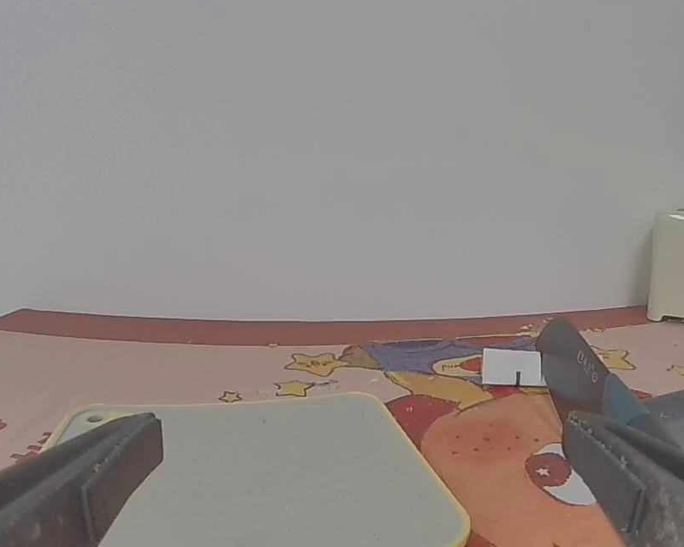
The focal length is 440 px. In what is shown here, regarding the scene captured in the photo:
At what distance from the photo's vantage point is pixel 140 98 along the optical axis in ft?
1.885

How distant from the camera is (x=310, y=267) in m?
0.622

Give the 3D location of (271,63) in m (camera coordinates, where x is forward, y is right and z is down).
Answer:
(0.575, -0.102, -0.295)

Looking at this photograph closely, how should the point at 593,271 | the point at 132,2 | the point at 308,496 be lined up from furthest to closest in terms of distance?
the point at 593,271, the point at 132,2, the point at 308,496

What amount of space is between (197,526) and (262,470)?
0.062m

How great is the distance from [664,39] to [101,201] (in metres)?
0.948

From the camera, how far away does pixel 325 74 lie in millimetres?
580

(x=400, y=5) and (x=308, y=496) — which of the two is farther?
(x=400, y=5)

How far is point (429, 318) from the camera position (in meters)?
0.637

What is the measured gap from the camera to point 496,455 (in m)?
0.287

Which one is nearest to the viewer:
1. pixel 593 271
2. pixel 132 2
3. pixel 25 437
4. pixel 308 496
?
pixel 308 496

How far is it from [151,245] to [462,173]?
461 mm

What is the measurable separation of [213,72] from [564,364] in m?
0.565

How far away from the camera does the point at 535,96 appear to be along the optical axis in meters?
0.589

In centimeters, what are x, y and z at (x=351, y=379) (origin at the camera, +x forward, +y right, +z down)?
(43.1, 0.9, 10.4)

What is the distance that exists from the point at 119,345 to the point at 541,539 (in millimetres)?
477

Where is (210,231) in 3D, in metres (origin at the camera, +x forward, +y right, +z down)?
(0.611, -0.187, -0.057)

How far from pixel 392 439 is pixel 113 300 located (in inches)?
19.42

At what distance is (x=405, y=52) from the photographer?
57.6cm

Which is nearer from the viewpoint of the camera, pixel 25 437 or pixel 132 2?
pixel 25 437

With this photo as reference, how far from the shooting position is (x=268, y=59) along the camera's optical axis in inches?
22.59

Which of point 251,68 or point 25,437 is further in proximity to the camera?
point 251,68

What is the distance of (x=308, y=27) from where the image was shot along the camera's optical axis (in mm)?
567
